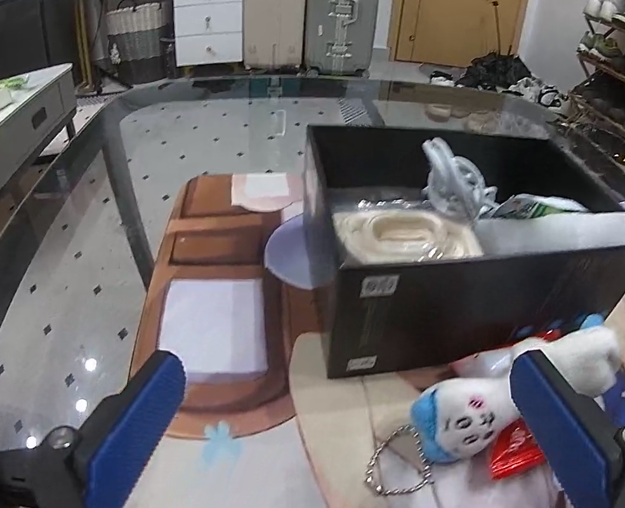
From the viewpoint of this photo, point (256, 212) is 27 cm away.
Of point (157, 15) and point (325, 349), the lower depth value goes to point (325, 349).
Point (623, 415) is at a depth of 15 cm.
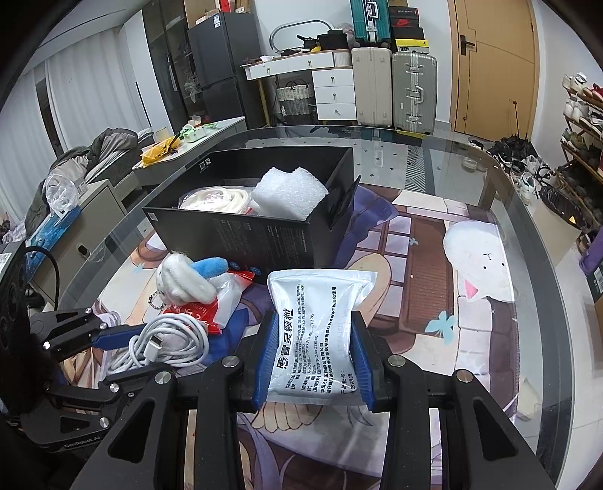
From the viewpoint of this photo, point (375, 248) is 21 cm away.
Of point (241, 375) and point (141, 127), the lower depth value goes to point (241, 375).
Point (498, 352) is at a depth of 12 cm.
